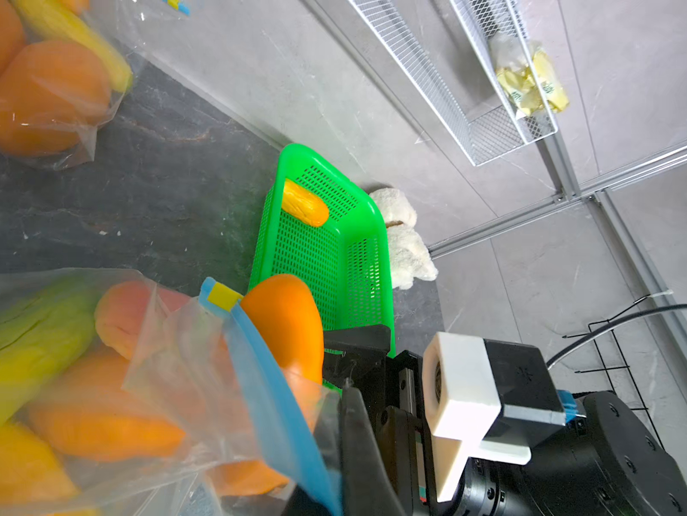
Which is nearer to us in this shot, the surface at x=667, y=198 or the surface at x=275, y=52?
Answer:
the surface at x=275, y=52
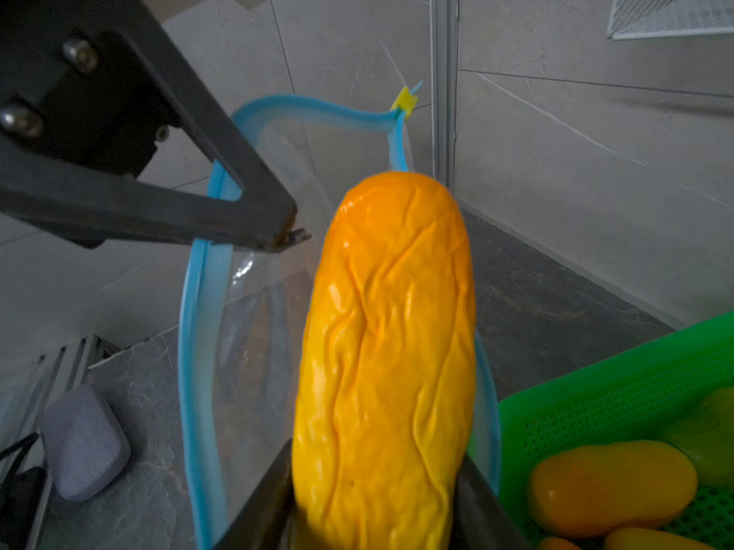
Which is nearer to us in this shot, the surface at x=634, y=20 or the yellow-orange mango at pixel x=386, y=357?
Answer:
the yellow-orange mango at pixel x=386, y=357
